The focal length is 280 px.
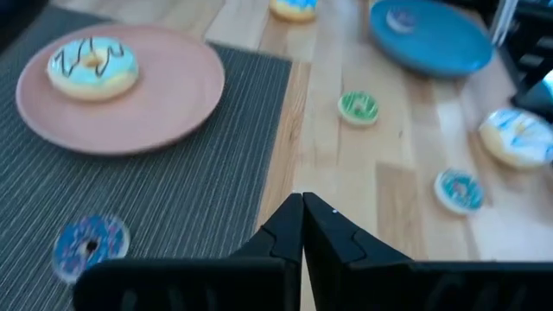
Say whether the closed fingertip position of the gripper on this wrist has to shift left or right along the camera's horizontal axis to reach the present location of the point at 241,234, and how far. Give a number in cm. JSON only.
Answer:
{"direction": "left", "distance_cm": 4.2}

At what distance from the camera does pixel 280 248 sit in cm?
6.4

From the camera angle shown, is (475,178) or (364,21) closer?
(475,178)

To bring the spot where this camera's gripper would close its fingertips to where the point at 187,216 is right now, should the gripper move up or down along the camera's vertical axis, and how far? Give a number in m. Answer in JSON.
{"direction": "down", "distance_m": 0.032}

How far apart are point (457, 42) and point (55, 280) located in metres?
0.60

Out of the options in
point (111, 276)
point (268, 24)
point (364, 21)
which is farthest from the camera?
point (364, 21)

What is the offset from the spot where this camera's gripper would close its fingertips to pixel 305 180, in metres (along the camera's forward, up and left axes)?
(0.174, -0.004, -0.017)

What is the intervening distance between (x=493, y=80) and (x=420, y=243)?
0.34 metres

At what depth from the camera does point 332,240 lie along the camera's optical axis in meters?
0.07

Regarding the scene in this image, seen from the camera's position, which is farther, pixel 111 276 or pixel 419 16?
pixel 419 16

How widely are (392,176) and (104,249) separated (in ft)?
0.90

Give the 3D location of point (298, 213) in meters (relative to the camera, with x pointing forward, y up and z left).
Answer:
(0.085, -0.017, -0.006)

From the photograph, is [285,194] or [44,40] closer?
[285,194]

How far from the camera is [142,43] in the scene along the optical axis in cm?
34.6

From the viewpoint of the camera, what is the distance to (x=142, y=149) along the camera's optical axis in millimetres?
246

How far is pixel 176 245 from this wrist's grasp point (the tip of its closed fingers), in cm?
16.1

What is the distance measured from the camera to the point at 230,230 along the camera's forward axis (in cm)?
24.4

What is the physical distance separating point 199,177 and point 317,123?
14.8 cm

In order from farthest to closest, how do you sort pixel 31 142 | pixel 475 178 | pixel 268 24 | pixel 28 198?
pixel 268 24 → pixel 475 178 → pixel 31 142 → pixel 28 198

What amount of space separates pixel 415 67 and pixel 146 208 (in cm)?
38.6

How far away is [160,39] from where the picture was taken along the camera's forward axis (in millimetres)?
349

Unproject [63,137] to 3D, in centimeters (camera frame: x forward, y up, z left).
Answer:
(25.0, 1.8, 19.4)

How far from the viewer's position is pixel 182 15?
1.351 feet

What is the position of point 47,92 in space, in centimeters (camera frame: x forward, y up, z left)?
(27.6, 6.5, 23.1)

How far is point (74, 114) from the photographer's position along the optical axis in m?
0.28

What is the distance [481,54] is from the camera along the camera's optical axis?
1.411ft

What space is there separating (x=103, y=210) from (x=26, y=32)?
0.28 meters
